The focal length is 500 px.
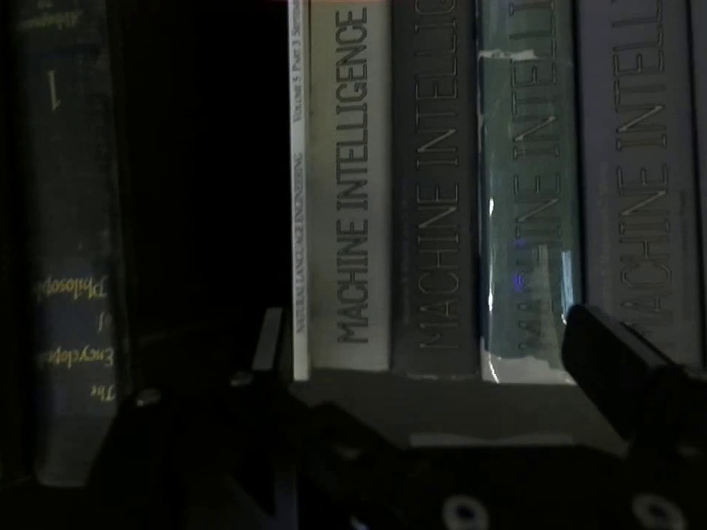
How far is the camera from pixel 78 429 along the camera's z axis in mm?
193

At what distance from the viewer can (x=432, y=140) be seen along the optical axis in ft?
0.760

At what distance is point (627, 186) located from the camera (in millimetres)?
215

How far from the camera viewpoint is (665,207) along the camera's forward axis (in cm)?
21.4

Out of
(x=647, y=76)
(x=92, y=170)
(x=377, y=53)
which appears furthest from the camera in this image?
(x=377, y=53)

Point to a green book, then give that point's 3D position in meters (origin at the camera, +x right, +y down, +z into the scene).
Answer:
(528, 199), at (0.076, -0.029, 0.223)

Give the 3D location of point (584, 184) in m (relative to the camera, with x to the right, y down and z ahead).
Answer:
(0.099, -0.035, 0.222)

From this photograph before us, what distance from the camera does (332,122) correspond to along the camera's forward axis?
0.244m

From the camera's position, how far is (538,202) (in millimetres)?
223

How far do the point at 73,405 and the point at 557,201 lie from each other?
21.7 cm

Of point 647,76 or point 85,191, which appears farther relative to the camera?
point 647,76

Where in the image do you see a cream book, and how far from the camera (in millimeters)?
(347, 184), 242 millimeters

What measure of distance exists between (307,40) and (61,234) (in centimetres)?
14.3

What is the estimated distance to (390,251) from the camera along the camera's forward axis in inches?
9.41

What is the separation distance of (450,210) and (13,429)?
20.2cm

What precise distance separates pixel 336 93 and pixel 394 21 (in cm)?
4.2

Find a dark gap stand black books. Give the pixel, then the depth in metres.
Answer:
(75, 184), 0.193 metres

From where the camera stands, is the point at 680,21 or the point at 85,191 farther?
the point at 680,21

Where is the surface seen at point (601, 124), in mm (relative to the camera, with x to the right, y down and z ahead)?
(104, -60, 218)

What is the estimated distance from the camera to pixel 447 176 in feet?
0.758

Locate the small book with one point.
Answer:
[300,221]

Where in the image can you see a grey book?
(639, 184)
